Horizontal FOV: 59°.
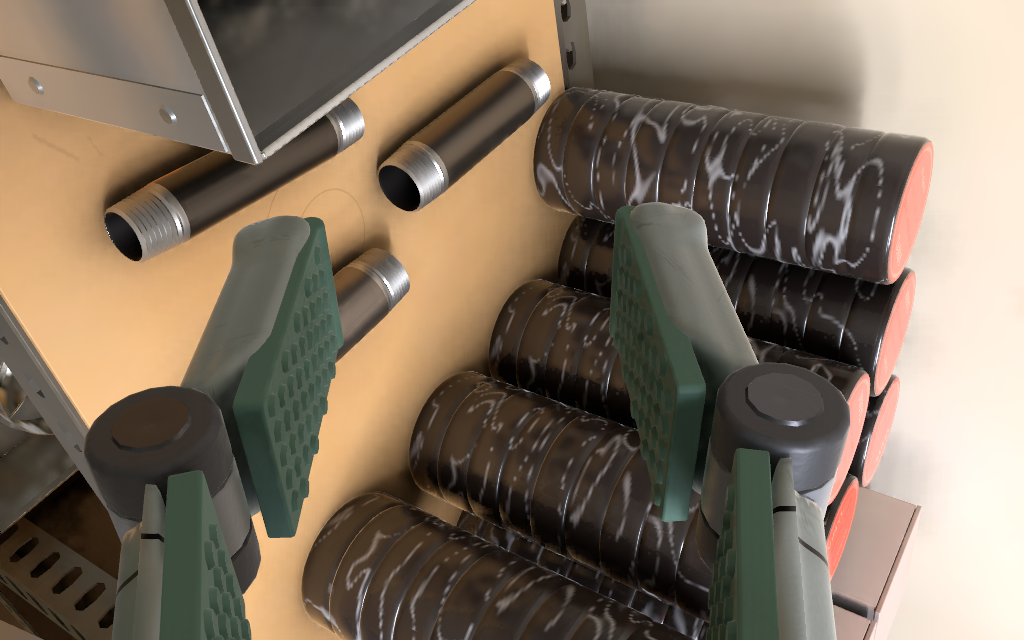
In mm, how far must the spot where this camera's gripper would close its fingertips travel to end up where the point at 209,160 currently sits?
191

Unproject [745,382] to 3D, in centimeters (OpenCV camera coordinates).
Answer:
(2.7, 0.7, 10.4)

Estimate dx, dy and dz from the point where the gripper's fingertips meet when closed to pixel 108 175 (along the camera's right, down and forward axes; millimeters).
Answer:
(-120, -46, 143)

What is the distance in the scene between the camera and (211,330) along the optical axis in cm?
11.7

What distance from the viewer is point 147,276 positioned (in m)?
0.30

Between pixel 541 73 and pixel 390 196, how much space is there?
9.9 centimetres

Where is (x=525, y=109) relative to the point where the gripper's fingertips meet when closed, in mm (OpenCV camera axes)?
(12, -98, 277)

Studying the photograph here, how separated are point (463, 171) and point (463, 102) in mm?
34

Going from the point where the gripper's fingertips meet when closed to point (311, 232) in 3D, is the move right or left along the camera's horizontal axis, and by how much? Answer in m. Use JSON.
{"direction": "left", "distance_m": 0.024}

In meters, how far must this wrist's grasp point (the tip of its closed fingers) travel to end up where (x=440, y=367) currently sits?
0.32

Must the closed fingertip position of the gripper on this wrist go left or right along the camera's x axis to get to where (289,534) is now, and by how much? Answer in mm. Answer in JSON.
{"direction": "left", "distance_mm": 23}

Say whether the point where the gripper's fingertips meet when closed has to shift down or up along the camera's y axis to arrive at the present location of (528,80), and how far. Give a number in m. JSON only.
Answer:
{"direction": "up", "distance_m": 0.111}

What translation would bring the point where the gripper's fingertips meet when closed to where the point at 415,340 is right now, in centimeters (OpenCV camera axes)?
(-4.1, 0.9, 29.8)

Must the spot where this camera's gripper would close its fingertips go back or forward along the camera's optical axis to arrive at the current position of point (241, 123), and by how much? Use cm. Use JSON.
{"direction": "forward", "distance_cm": 5.7}

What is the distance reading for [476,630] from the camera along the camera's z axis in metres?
0.36

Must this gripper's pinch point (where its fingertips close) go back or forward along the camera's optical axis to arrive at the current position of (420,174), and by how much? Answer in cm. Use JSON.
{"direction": "forward", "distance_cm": 23.2}

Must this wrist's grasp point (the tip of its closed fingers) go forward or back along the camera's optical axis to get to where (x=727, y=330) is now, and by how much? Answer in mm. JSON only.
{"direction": "back", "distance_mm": 22}

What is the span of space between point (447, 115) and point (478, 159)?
0.02 m

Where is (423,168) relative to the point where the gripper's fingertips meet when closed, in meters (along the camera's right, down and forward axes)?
(-0.031, -0.063, 0.234)

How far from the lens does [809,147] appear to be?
1.332 ft
